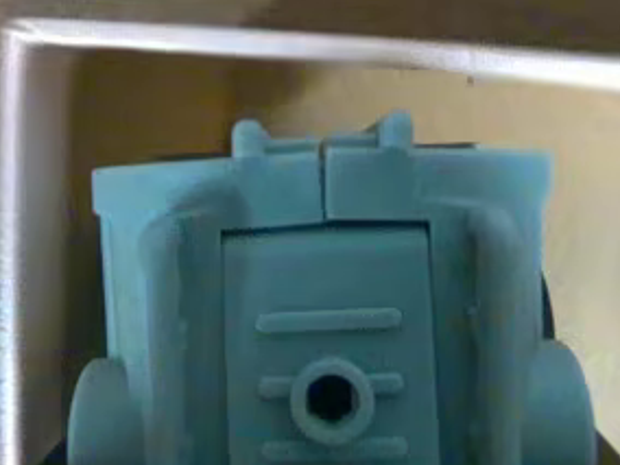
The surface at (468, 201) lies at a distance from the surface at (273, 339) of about 2.3 cm.
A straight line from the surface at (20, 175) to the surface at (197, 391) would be 14.3 cm long.
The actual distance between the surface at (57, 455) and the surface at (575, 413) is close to 5.1 cm.
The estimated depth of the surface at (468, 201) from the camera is 6.9 cm.
